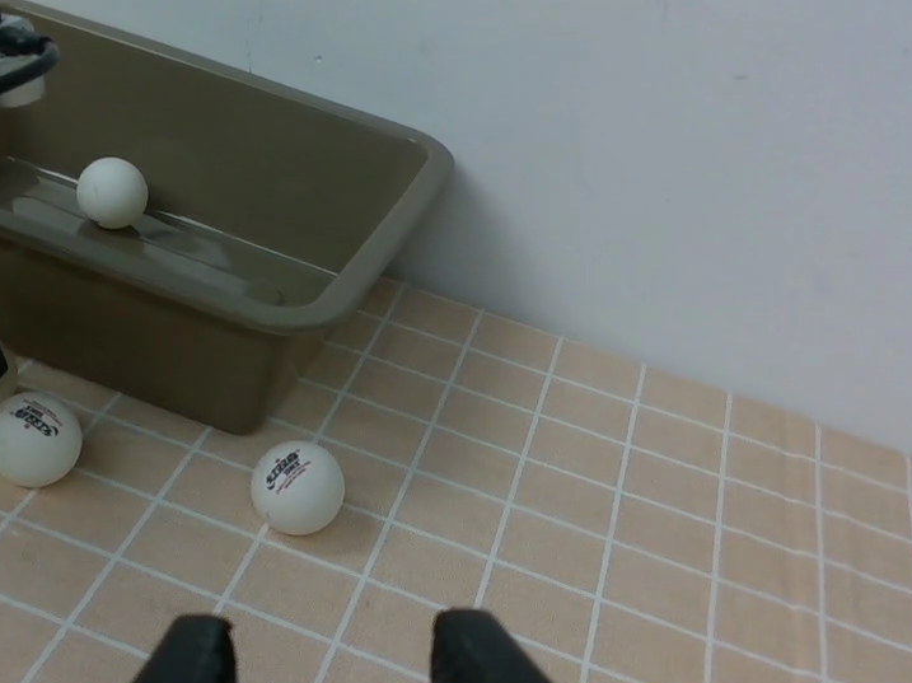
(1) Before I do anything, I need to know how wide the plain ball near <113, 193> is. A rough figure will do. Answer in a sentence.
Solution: The plain ball near <113, 193> is approximately 40 millimeters in width.
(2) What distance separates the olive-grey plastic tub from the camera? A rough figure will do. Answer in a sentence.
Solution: Seen from the camera, the olive-grey plastic tub lies at a depth of 487 millimeters.
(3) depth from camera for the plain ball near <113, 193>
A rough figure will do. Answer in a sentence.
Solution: From the look of it, the plain ball near <113, 193> is 648 millimeters from the camera.
